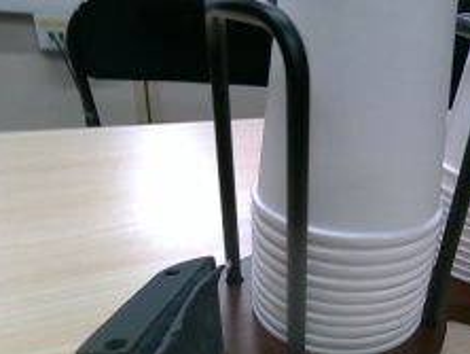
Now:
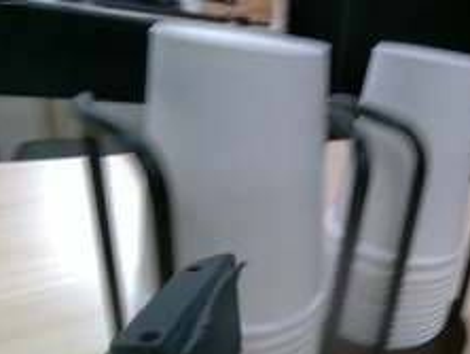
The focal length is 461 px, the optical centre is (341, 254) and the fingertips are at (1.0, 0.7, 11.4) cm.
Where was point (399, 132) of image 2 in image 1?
out of view
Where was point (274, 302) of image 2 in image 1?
[391, 211]
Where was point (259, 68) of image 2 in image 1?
out of view
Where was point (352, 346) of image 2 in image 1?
[462, 283]
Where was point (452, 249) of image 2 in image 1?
out of view
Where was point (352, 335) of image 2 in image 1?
[463, 272]
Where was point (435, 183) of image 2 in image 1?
out of view
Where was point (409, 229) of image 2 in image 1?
out of view
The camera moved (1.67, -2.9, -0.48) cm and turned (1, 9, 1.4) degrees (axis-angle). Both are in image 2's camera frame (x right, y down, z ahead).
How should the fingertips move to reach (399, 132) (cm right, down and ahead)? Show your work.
Same point in image 1: out of view, so can't triangulate
Depth ≈ 18.4 cm
Right of the camera = (x - centre x) · depth / focal length = (399 - 341) · 18.4 / 461 = 2.3 cm
Down from the camera = (y - centre y) · depth / focal length = (132 - 254) · 18.4 / 461 = -4.9 cm
Offset = (right, down, depth) - fingertips = (2.3, -4.9, 18.4) - (1.0, 0.7, 11.4) = (1.3, -5.6, 7.0) cm
Between the fingers? no
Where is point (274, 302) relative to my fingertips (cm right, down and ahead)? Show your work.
Same point in image 1: (391, 211)
Lens distortion: small
Without the rotation = (391, 211) rotated by (-1, -9, -1.4) degrees = (317, 219)
Disparity in y = 219 - 302 = -83 px
Pixels from centre = 219 - 254 = -35 px
Depth = (focal length · move down - pixels from centre · move ahead) / disparity = (461 · (-2.9) - (-35) · (-0.48)) / (-83) = (-1336.9 - 16.8) / (-83) = -1353.7 / (-83) = 16.3 cm
Right of the camera = (x - centre x) · depth / focal length = (274 - 341) · 16.3 / 461 = -2.4 cm
Down from the camera = (y - centre y) · depth / focal length = (302 - 254) · 16.3 / 461 = 1.7 cm
Offset = (right, down, depth) - fingertips = (-2.4, 1.7, 16.3) - (1.0, 0.7, 11.4) = (-3.4, 1.0, 4.9) cm
Between the fingers? no
